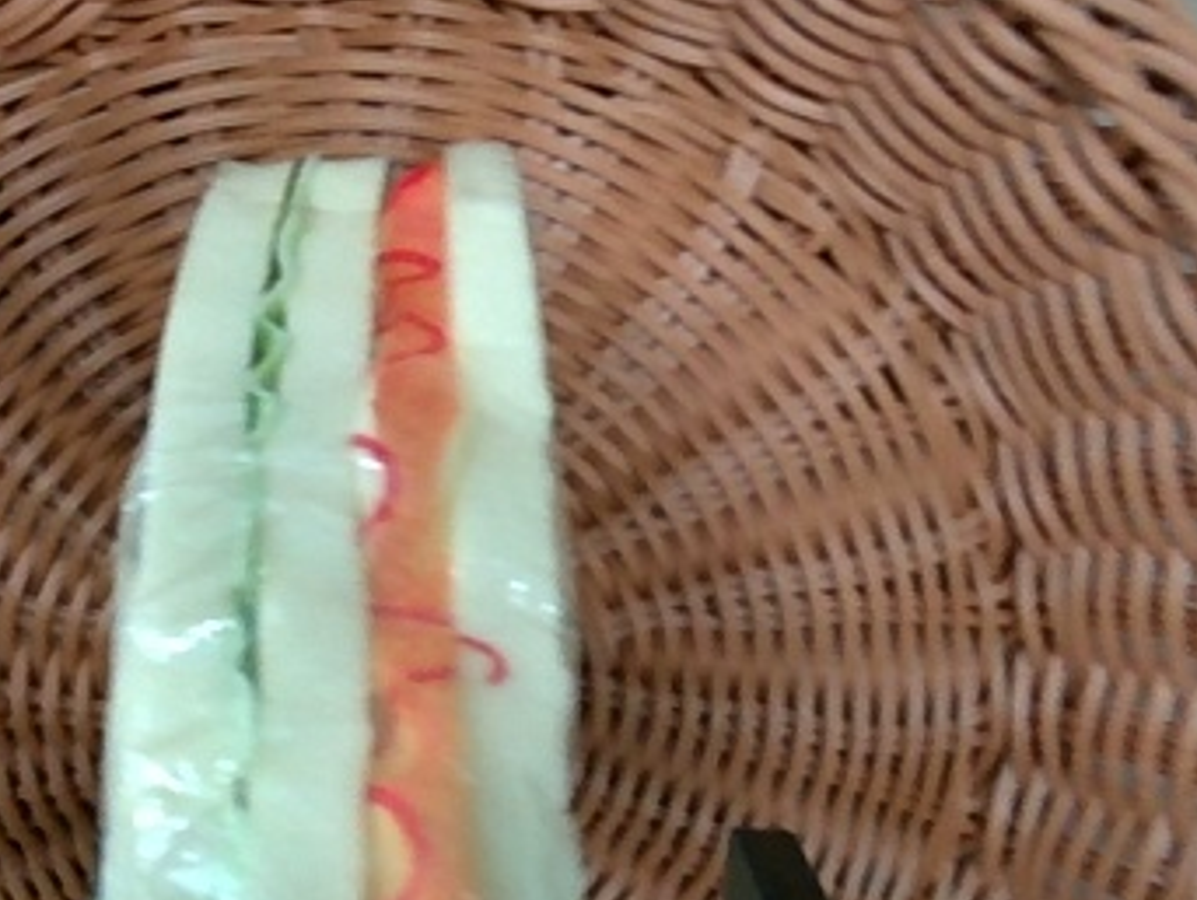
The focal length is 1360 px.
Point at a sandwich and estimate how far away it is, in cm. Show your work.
Location: (351, 723)
Edges: (110, 695), (575, 695)
Size in pixels = 575 - 110 = 465 px
True size ~ 5.1 cm
Depth = focal length * true size / size in pixels = 1360 * 5.1 / 465 = 14.9 cm
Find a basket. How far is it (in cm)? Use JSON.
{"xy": [1016, 341], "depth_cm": 20.9}
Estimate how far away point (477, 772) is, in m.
0.143
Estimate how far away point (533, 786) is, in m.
0.145
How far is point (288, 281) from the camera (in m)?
0.185
